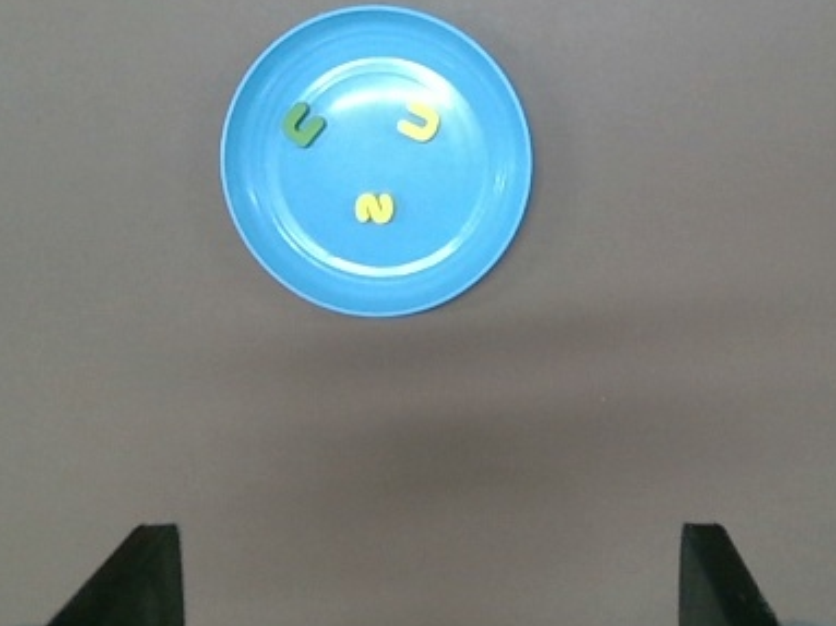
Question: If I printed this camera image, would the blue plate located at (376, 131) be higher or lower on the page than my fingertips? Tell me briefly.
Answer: In the camera image, the blue plate located at (376, 131) appears higher than the fingertips.

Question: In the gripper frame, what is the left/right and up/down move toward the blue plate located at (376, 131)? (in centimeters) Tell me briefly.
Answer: 6.2 cm left and 8.7 cm up.

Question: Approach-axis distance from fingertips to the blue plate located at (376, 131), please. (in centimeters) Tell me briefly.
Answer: About 39.6 cm, forward only.

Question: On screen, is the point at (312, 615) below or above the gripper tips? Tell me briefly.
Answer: In the image, the point at (312, 615) is below the gripper tips.

